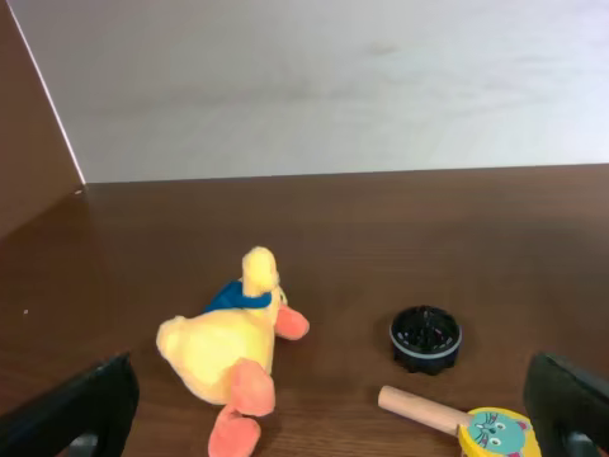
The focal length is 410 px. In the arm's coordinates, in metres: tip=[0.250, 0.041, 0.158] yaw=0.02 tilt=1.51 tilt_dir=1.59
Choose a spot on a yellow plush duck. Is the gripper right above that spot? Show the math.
Yellow plush duck: at (215, 344)
Going straight down, the gripper lands: below the image
Error right in the image ≈ -0.087 m
Error up in the image ≈ 0.129 m
Image right, in the arm's axes = (cos(yaw), sin(yaw)) = (cos(0.02), sin(0.02)) = (1.000, 0.020)
Image up, in the arm's axes = (-sin(yaw), cos(yaw)) = (-0.020, 1.000)
Move = error right × image right + error up × image up = -0.087 × (1.000, 0.020) + 0.129 × (-0.020, 1.000) = (-0.090, 0.127) m
New position = tip + move = (0.250, 0.041) + (-0.090, 0.127) = (0.160, 0.168) m
Length of the move = √((-0.090)² + 0.127²) = 0.156 m
Lined up (within 0.02 m)? 0.156 ≥ 0.02, so no
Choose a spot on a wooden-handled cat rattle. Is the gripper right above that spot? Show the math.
Wooden-handled cat rattle: at (491, 430)
Going straight down, the gripper lands: below the image
Error right in the image ≈ 0.079 m
Error up in the image ≈ 0.082 m
Image right, in the arm's axes = (cos(yaw), sin(yaw)) = (cos(0.02), sin(0.02)) = (1.000, 0.020)
Image up, in the arm's axes = (-sin(yaw), cos(yaw)) = (-0.020, 1.000)
Move = error right × image right + error up × image up = 0.079 × (1.000, 0.020) + 0.082 × (-0.020, 1.000) = (0.077, 0.084) m
New position = tip + move = (0.250, 0.041) + (0.077, 0.084) = (0.327, 0.125) m
Length of the move = √(0.077² + 0.084²) = 0.114 m
Lined up (within 0.02 m)? 0.114 ≥ 0.02, so no
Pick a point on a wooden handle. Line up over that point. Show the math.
Wooden handle: at (429, 413)
Going straight down, the gripper lands: below the image
Error right in the image ≈ 0.046 m
Error up in the image ≈ 0.100 m
Image right, in the arm's axes = (cos(yaw), sin(yaw)) = (cos(0.02), sin(0.02)) = (1.000, 0.020)
Image up, in the arm's axes = (-sin(yaw), cos(yaw)) = (-0.020, 1.000)
Move = error right × image right + error up × image up = 0.046 × (1.000, 0.020) + 0.100 × (-0.020, 1.000) = (0.044, 0.101) m
New position = tip + move = (0.250, 0.041) + (0.044, 0.101) = (0.294, 0.142) m
Length of the move = √(0.044² + 0.101²) = 0.110 m
Lined up before moving (within 0.02 m)? 0.110 ≥ 0.02, so no
